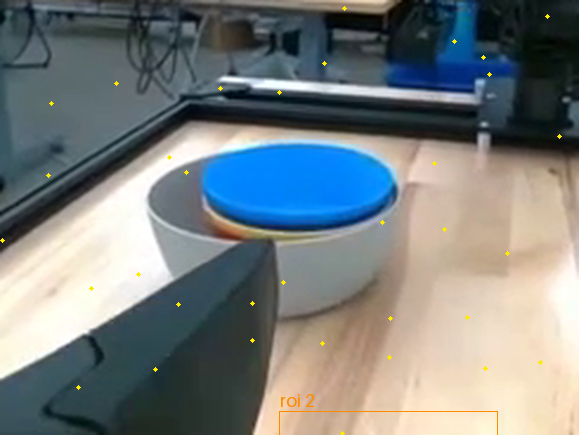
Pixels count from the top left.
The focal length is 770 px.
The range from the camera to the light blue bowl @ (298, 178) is 505 mm.
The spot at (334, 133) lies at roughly 808 mm from the camera.
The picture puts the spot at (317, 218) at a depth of 444 mm.
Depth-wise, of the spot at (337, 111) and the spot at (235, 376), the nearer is the spot at (235, 376).
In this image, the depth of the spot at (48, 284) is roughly 520 mm.
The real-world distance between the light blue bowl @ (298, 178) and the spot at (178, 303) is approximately 420 mm.
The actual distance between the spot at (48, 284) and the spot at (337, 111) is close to 403 mm.
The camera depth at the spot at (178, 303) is 87 mm.
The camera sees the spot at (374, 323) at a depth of 473 mm.
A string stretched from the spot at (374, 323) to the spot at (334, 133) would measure 368 mm.
